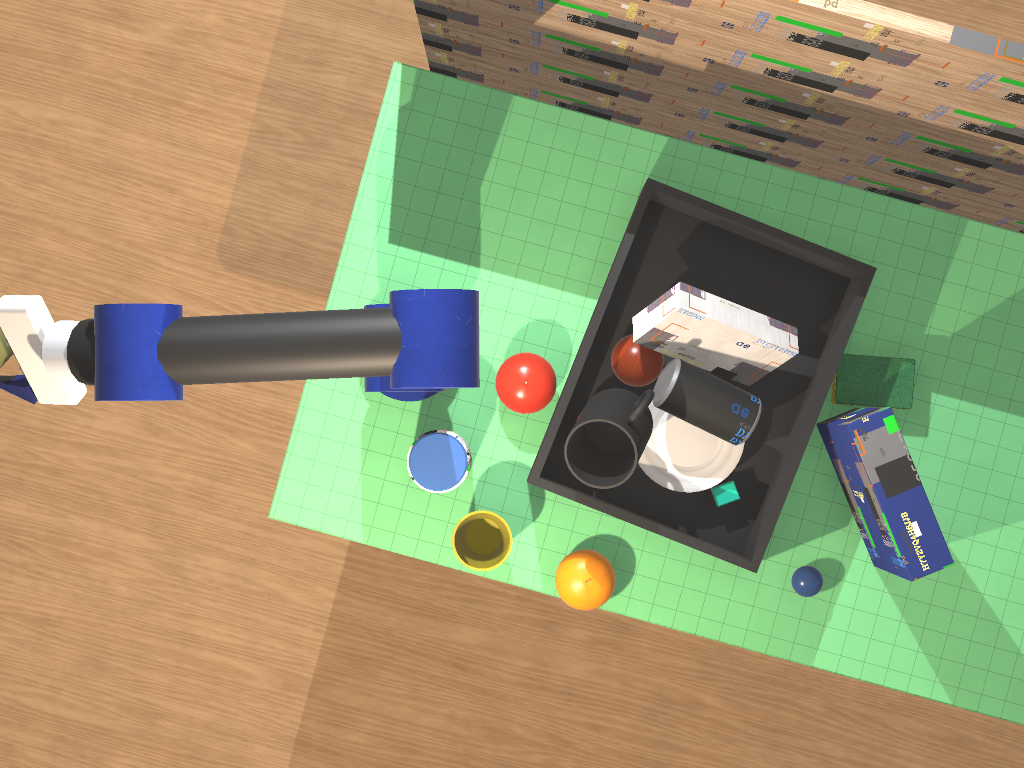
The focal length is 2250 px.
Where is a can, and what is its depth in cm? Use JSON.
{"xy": [707, 402], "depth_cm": 273.1}
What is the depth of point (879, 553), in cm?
275.2
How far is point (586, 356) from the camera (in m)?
2.737
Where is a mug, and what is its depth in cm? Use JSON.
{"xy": [609, 437], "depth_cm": 277.5}
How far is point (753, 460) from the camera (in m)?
2.851
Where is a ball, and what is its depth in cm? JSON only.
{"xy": [636, 363], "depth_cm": 278.8}
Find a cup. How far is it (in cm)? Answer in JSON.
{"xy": [482, 540], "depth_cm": 284.9}
